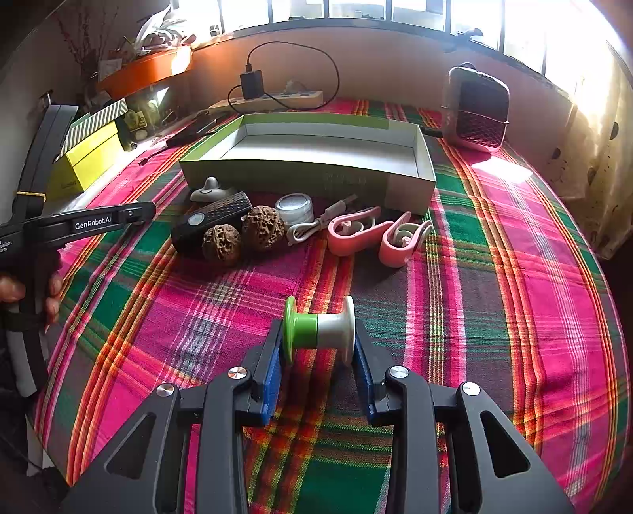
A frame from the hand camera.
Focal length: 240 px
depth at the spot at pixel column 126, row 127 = 43 cm
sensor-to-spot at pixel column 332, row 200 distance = 20 cm
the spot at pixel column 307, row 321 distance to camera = 10 cm
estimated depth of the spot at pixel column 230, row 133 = 27 cm
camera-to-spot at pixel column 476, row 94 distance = 22 cm
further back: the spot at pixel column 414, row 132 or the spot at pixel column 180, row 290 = the spot at pixel column 414, row 132
